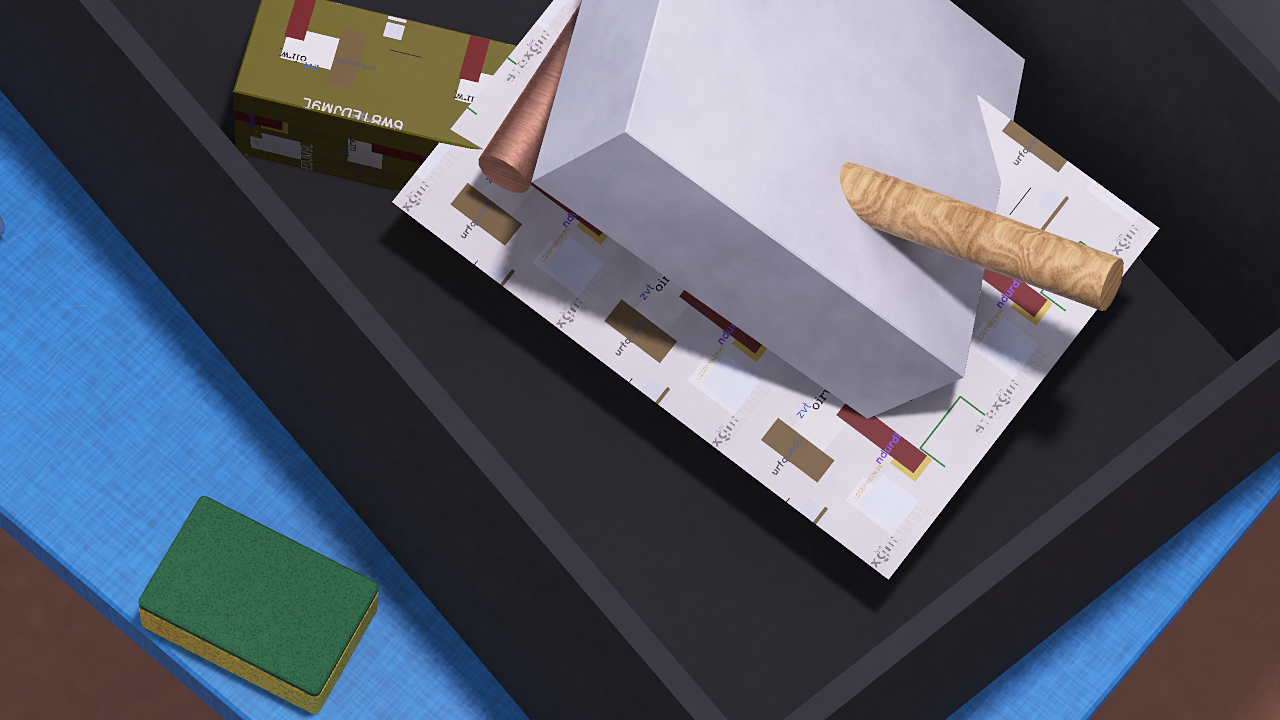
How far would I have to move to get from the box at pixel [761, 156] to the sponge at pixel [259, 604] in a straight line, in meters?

0.3

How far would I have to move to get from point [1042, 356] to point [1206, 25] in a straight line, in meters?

0.2

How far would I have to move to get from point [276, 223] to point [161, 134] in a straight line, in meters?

0.1

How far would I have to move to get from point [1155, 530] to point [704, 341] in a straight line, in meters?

0.2

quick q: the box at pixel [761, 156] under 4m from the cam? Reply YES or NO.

YES

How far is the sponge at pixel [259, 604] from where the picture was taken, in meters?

1.8

